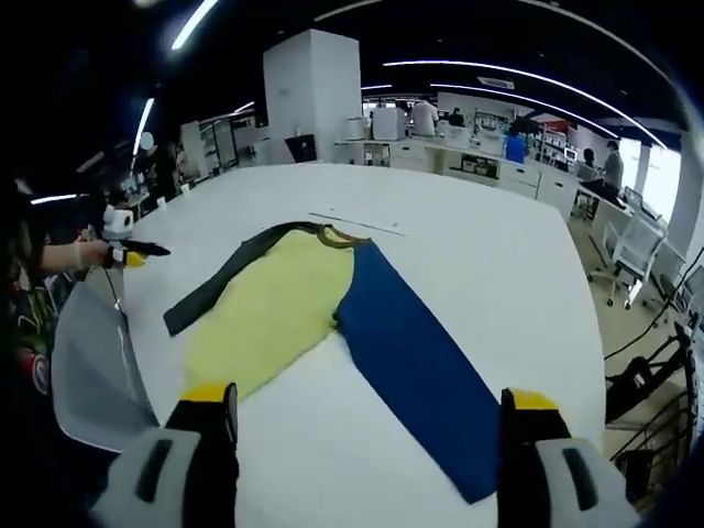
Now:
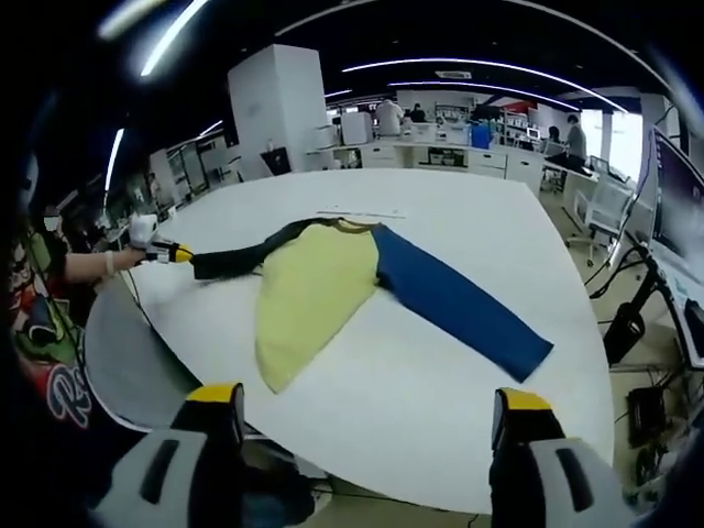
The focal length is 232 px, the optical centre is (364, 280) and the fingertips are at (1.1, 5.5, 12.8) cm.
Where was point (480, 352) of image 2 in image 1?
[426, 449]
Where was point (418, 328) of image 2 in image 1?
[359, 397]
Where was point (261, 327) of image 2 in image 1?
[194, 356]
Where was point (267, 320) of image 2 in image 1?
[203, 349]
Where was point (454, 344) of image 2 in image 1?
[396, 431]
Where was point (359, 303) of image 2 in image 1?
[302, 348]
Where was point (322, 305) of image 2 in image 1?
[263, 342]
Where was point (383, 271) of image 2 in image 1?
[343, 310]
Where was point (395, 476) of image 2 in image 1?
out of view
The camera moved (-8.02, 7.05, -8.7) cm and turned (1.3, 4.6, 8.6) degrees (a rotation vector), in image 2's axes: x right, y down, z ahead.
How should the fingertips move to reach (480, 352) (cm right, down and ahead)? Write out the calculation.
Match in image 1: (426, 449)
Lens distortion: too large to triangulate
Depth: about 26.7 cm
Right of the camera: about 15.1 cm
Down from the camera: about 9.4 cm
From the fingertips = (right, down, depth) - fingertips = (15.1, 9.4, 26.7) - (1.1, 5.5, 12.8) = (14.0, 3.9, 13.9) cm
Between the fingers? no
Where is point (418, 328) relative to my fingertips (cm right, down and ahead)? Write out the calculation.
Match in image 1: (359, 397)
Lens distortion: too large to triangulate
Depth: about 31.6 cm
Right of the camera: about 7.6 cm
Down from the camera: about 6.7 cm
From the fingertips = (right, down, depth) - fingertips = (7.6, 6.7, 31.6) - (1.1, 5.5, 12.8) = (6.5, 1.2, 18.8) cm
Between the fingers? no
